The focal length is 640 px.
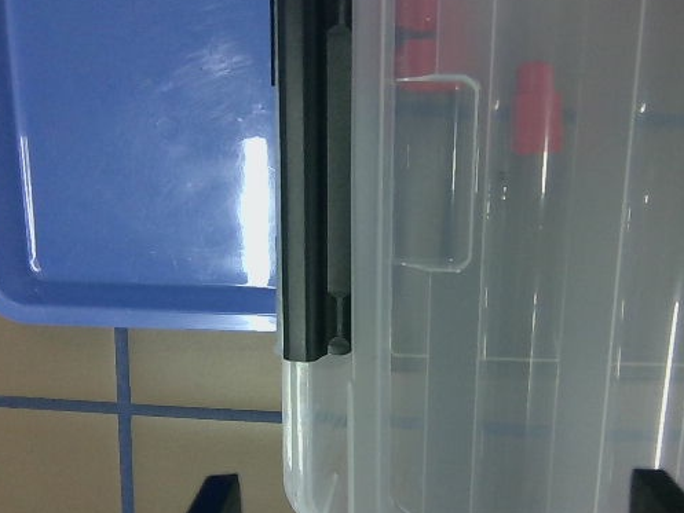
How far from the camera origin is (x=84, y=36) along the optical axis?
0.439 metres

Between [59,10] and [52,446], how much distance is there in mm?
324

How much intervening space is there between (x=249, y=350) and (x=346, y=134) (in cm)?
25.1

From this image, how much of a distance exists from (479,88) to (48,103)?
1.040ft

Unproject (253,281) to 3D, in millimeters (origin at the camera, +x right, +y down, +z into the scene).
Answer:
(-64, 18, 468)

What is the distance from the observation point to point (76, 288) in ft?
1.555

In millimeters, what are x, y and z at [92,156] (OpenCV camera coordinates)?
(-173, -70, 457)

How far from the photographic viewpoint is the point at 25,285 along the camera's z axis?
47.0 centimetres

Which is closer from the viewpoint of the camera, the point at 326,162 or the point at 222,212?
the point at 326,162

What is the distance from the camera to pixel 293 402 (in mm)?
299

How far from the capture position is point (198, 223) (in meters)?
0.461

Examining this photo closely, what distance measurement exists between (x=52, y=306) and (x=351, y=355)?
26.7 cm

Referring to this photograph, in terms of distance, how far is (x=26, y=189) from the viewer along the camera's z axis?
0.466 m

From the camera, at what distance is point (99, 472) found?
1.691 ft

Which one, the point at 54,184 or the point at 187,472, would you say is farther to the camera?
the point at 187,472

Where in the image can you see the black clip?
[307,158]

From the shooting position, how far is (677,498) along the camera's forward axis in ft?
0.409

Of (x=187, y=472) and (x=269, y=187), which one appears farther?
(x=187, y=472)
